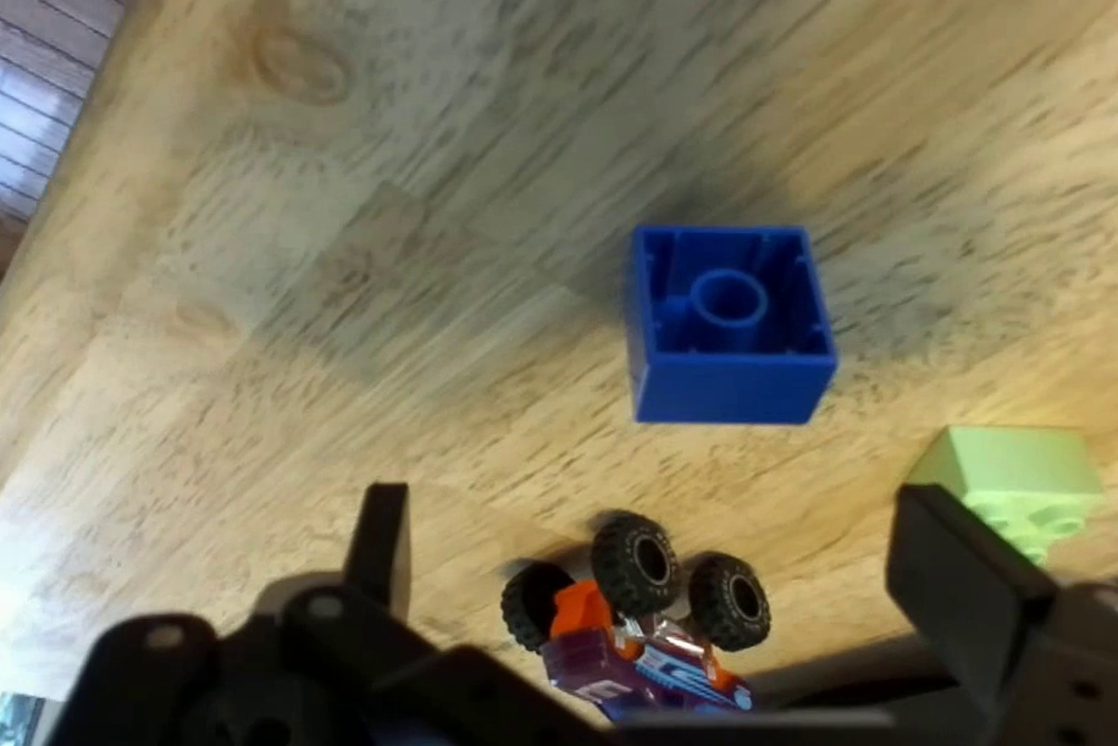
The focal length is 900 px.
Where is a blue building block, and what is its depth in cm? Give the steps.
Pixel: (732, 326)
Endpoints: (629, 325), (829, 325)
Size in pixels = 829 - 629 = 200 px
Real size ≈ 3.3 cm
Depth = focal length * real size / size in pixels = 900 * 3.3 / 200 = 14.8 cm
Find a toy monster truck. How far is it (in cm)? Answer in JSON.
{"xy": [634, 662], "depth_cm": 24.9}
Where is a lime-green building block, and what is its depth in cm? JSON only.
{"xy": [1023, 463], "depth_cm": 21.3}
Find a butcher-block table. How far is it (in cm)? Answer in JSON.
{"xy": [249, 363], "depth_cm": 20.5}
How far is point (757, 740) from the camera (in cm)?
9.3
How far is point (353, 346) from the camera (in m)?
0.199
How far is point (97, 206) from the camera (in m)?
0.169
